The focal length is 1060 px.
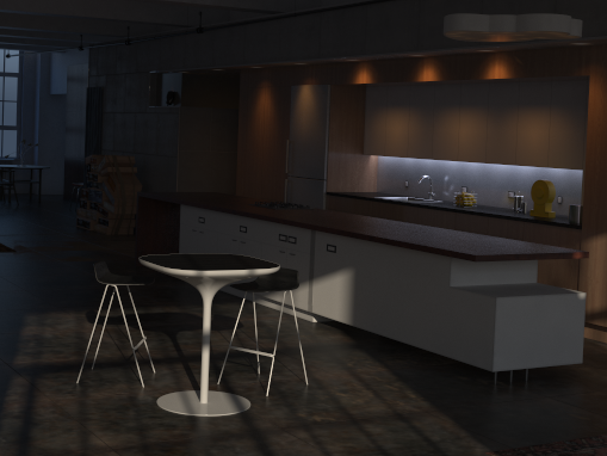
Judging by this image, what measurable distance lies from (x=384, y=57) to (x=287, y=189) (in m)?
2.91

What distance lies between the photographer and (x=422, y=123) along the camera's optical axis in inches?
509

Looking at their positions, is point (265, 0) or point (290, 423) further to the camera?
point (265, 0)

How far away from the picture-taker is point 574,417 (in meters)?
7.18

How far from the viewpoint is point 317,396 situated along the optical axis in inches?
290

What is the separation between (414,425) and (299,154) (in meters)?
7.83

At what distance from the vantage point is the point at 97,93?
1974cm

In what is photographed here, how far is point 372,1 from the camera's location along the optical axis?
38.7ft

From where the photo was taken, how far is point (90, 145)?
20.1m

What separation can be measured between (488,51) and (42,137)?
17117 mm

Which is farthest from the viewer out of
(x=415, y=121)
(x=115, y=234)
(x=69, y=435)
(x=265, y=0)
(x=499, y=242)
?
(x=115, y=234)

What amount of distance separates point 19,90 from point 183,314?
56.7 feet

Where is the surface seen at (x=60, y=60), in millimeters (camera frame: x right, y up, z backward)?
(-5875, 4042, -25067)

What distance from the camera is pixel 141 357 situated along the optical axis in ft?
27.3

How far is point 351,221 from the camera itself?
10.4 meters

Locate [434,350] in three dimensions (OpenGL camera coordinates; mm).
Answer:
(1037, -966, -8508)

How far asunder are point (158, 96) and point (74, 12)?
221 cm

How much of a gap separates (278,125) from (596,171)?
5957 millimetres

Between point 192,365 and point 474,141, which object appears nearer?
point 192,365

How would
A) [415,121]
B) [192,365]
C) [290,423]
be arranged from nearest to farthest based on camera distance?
[290,423]
[192,365]
[415,121]

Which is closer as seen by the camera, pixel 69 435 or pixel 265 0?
pixel 69 435

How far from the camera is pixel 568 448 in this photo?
644 centimetres

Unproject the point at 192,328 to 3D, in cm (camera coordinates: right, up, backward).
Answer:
(-101, -91, -958)
